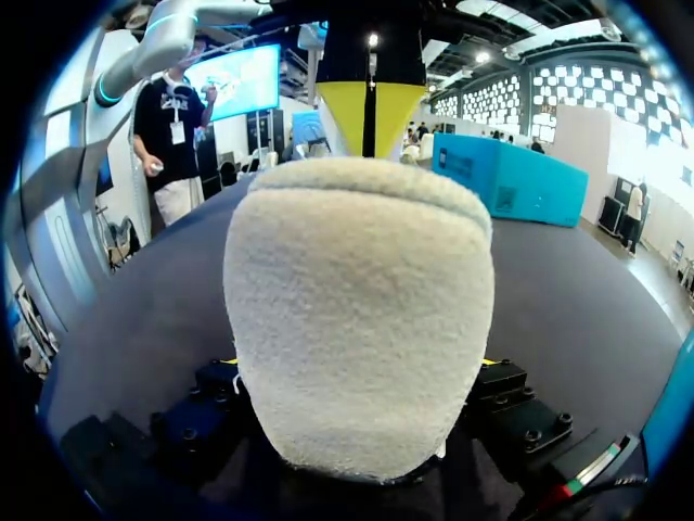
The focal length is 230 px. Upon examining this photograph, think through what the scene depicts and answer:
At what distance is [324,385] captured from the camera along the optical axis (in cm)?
4.6

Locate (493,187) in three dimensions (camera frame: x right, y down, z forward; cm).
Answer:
(22.8, -13.8, 33.2)

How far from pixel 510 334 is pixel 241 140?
4611mm

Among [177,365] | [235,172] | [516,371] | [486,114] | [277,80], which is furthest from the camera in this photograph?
[486,114]

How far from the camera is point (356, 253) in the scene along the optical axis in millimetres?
43

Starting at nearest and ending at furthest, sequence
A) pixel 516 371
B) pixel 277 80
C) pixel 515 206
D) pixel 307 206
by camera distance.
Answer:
pixel 307 206
pixel 516 371
pixel 515 206
pixel 277 80

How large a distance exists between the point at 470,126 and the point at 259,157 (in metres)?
5.130

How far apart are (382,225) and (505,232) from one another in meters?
0.352

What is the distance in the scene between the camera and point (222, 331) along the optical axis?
151mm

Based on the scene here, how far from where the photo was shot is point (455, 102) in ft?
17.006

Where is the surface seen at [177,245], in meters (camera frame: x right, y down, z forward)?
(-0.299, -0.034, 0.279)

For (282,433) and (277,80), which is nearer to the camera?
(282,433)

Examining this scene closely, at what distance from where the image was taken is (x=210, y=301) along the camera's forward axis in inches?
7.06

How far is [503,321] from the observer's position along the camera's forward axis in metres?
0.159

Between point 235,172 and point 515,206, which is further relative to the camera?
point 235,172

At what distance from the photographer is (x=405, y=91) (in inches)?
2.62

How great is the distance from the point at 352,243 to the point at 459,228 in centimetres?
2.2

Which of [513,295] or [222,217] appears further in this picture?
[222,217]

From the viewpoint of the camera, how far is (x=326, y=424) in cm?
4.6

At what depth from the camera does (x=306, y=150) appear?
244.2 centimetres

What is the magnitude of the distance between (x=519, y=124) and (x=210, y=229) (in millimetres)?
6622

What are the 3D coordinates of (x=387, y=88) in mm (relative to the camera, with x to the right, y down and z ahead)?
(9, -67, 66)

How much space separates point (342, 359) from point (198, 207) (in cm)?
58.7
